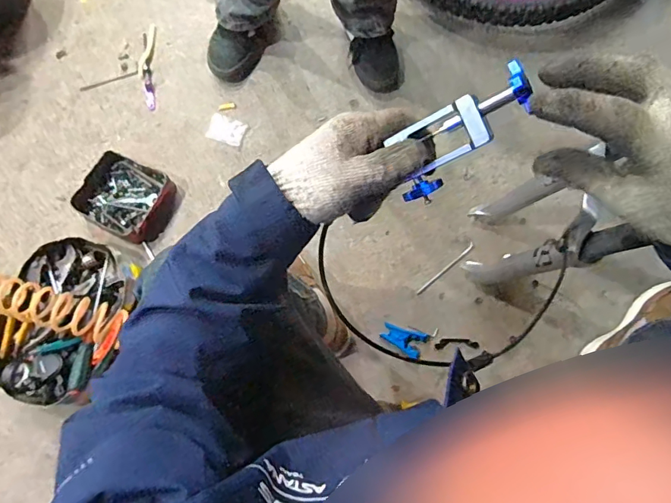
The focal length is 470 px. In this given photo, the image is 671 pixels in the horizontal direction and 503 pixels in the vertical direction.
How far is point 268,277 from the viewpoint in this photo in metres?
0.404

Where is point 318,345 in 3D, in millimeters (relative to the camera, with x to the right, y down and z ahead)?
(-18, 103, 511)

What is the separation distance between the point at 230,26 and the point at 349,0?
0.267 meters

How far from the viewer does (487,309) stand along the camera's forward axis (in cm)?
93.2

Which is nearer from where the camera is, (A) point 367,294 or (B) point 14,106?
(A) point 367,294

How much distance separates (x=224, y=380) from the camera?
15.75 inches

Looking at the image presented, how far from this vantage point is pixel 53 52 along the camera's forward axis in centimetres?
108.3

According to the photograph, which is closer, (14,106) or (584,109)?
(584,109)

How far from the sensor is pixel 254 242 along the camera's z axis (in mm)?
381

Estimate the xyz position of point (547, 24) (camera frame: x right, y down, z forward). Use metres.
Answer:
(0.481, -0.515, 1.048)

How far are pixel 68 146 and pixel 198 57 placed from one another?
34.9 centimetres

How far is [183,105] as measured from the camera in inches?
41.48

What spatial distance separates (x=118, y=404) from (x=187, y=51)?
36.93 inches

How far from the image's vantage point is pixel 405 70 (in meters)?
1.072

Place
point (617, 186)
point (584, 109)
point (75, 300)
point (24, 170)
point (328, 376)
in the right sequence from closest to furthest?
point (584, 109) < point (617, 186) < point (328, 376) < point (75, 300) < point (24, 170)

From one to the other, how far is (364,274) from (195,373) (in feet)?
2.000

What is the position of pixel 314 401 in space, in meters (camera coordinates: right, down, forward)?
(-0.021, 0.154, 0.485)

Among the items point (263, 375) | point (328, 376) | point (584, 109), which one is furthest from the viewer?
point (328, 376)

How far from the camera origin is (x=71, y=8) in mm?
1101

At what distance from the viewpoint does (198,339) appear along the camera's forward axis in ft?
1.273

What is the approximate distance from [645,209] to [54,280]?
983mm

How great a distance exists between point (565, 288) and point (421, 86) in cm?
53.0

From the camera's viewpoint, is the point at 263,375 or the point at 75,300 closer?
the point at 263,375
